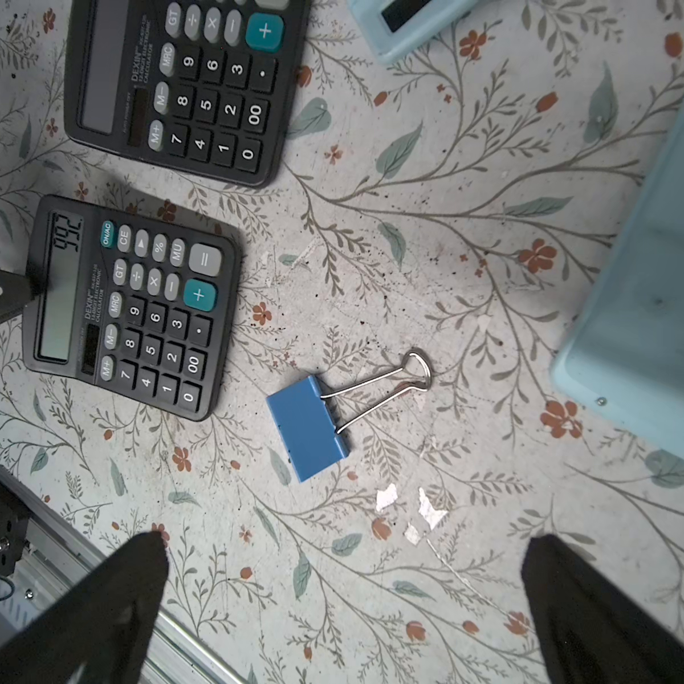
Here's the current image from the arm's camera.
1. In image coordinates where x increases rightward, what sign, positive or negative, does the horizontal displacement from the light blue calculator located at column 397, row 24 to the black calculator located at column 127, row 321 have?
negative
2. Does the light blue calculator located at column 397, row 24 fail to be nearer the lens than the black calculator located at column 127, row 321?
no
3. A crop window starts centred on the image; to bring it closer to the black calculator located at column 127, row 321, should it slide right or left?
left
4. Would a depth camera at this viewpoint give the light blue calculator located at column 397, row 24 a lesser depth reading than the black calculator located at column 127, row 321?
yes
